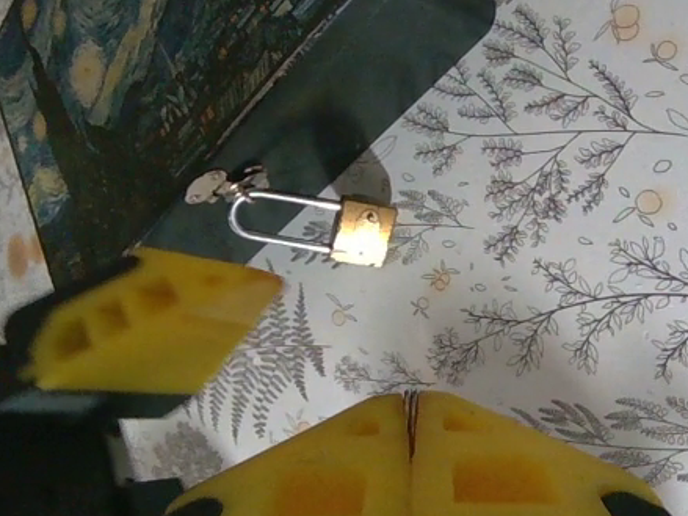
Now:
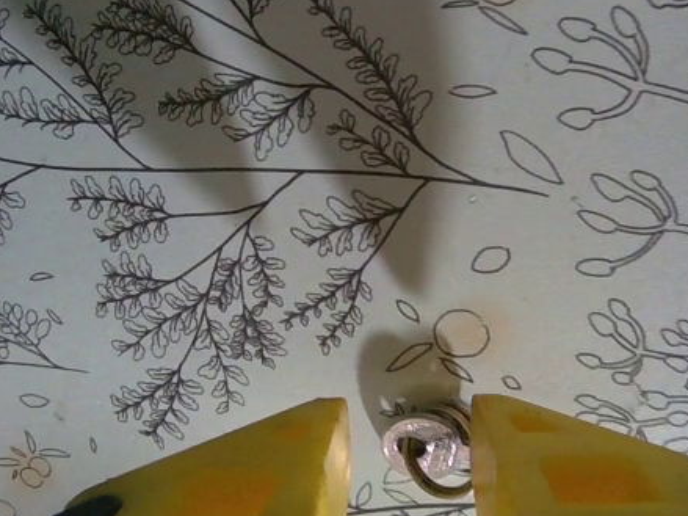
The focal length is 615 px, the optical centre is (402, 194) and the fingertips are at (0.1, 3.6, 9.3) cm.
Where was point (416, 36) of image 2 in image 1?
[631, 74]
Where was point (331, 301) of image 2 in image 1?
[589, 189]
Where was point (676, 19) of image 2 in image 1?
out of view
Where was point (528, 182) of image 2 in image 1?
[679, 130]
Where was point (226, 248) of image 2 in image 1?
[545, 167]
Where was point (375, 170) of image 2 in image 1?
[612, 129]
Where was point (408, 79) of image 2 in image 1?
[628, 90]
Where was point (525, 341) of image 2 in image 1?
[678, 204]
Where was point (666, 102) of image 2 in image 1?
out of view
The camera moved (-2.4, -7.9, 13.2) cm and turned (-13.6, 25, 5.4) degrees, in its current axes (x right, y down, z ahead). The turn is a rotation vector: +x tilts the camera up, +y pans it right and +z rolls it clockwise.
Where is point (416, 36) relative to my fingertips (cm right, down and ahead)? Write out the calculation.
In image 1: (631, 74)
Lens distortion: small
Without the rotation = (631, 74) rotated by (13.6, -25, -5.4) degrees = (339, -87)
Parallax in y = -87 - 36 = -123 px
Pixels from centre = -87 - 194 = -281 px
Depth = (focal length · move down - pixels from centre · move ahead) / parallax = (615 · (-7.9) - (-281) · 13.2) / (-123) = (-4858.5 - (-3709.2)) / (-123) = -1149.3 / (-123) = 9.3 cm
Right of the camera = (x - centre x) · depth / focal length = (416 - 402) · 9.3 / 615 = 0.2 cm
Down from the camera = (y - centre y) · depth / focal length = (36 - 194) · 9.3 / 615 = -2.4 cm
From the fingertips = (right, down, depth) - fingertips = (0.2, -2.4, 9.3) - (0.1, 3.6, 9.3) = (0.1, -6.0, 0.0) cm
Between the fingers? no
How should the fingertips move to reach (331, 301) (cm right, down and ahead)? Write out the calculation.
In image 1: (589, 189)
Lens distortion: small
Without the rotation = (589, 189) rotated by (13.6, -25, -5.4) degrees = (307, 35)
Parallax in y = 35 - 301 = -266 px
Pixels from centre = 35 - 194 = -159 px
Depth = (focal length · move down - pixels from centre · move ahead) / parallax = (615 · (-7.9) - (-159) · 13.2) / (-266) = (-4858.5 - (-2098.8)) / (-266) = -2759.7 / (-266) = 10.4 cm
Right of the camera = (x - centre x) · depth / focal length = (331 - 402) · 10.4 / 615 = -1.2 cm
Down from the camera = (y - centre y) · depth / focal length = (301 - 194) · 10.4 / 615 = 1.8 cm
From the fingertips = (right, down, depth) - fingertips = (-1.2, 1.8, 10.4) - (0.1, 3.6, 9.3) = (-1.3, -1.8, 1.1) cm
Between the fingers? no
